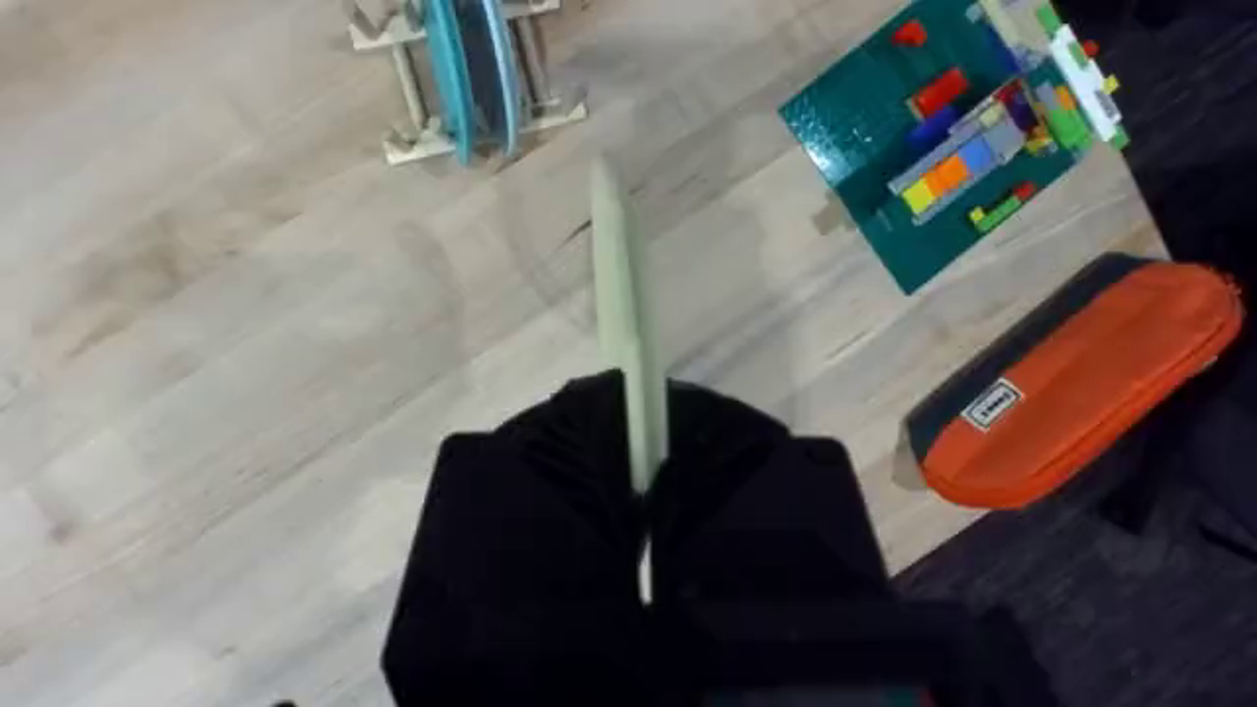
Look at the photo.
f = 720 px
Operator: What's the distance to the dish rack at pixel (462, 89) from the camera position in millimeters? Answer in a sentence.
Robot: The dish rack at pixel (462, 89) lies at roughly 347 millimetres from the camera.
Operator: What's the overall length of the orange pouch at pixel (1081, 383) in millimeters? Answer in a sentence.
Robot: The longest measurement of the orange pouch at pixel (1081, 383) is around 231 millimetres.
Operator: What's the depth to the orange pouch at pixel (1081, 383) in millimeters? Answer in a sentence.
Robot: From the look of it, the orange pouch at pixel (1081, 383) is 454 millimetres from the camera.
